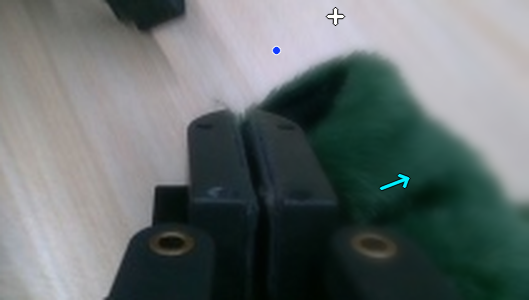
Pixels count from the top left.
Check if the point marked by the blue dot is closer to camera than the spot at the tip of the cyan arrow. No.
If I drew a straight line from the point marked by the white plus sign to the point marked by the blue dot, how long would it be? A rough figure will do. Approx. 21 millimetres.
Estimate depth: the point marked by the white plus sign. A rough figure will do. Approx. 160 millimetres.
